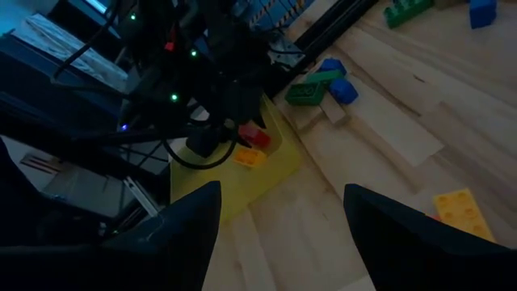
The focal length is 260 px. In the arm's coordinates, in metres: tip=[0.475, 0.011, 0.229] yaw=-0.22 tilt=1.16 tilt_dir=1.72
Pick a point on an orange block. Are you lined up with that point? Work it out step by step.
Orange block: pixel (250, 158)
Spot straight below the gripper: (431, 282)
Gap right in the picture: about -0.212 m
Gap up in the picture: about 0.227 m
Picture right, in the arm's axes = (cos(yaw), sin(yaw)) = (cos(-0.22), sin(-0.22)) = (0.976, -0.218)
Picture up, in the arm's axes = (-sin(yaw), cos(yaw)) = (0.218, 0.976)
Move = gap right * picture right + gap up * picture up = -0.212 * (0.976, -0.218) + 0.227 * (0.218, 0.976) = (-0.157, 0.268) m
Target = tip + move = (0.475, 0.011) + (-0.157, 0.268) = (0.318, 0.279) m
Distance to move = sqrt((-0.157)^2 + 0.268^2) = 0.311 m
Lined up (within 0.02 m)? 0.311 >= 0.02, so no
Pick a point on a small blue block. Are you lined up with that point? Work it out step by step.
Small blue block: pixel (342, 89)
Spot straight below the gripper: (431, 282)
Gap right in the picture: about -0.021 m
Gap up in the picture: about 0.267 m
Picture right, in the arm's axes = (cos(yaw), sin(yaw)) = (cos(-0.22), sin(-0.22)) = (0.976, -0.218)
Picture up, in the arm's axes = (-sin(yaw), cos(yaw)) = (0.218, 0.976)
Move = gap right * picture right + gap up * picture up = -0.021 * (0.976, -0.218) + 0.267 * (0.218, 0.976) = (0.038, 0.265) m
Target = tip + move = (0.475, 0.011) + (0.038, 0.265) = (0.513, 0.276) m
Distance to move = sqrt(0.038^2 + 0.265^2) = 0.268 m
Lined up (within 0.02 m)? 0.268 >= 0.02, so no
